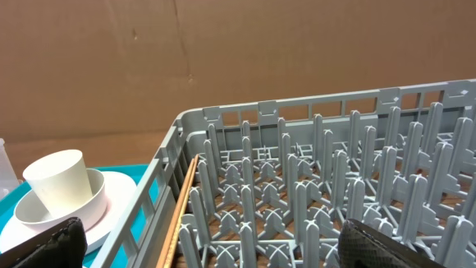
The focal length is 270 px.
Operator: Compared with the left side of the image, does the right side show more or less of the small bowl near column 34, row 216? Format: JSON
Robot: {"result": "less"}
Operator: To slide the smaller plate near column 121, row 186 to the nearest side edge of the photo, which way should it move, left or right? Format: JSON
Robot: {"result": "left"}
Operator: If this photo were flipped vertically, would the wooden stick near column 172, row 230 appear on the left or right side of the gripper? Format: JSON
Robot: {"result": "left"}
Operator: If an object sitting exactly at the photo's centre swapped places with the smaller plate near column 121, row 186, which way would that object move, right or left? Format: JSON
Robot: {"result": "left"}
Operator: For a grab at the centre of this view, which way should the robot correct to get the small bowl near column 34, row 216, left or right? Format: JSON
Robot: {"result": "left"}
